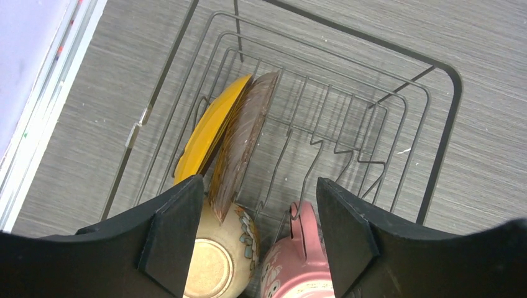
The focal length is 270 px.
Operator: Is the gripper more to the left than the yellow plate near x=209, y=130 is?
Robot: no
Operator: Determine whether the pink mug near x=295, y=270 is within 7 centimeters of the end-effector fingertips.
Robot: no
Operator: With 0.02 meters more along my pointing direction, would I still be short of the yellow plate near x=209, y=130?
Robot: yes
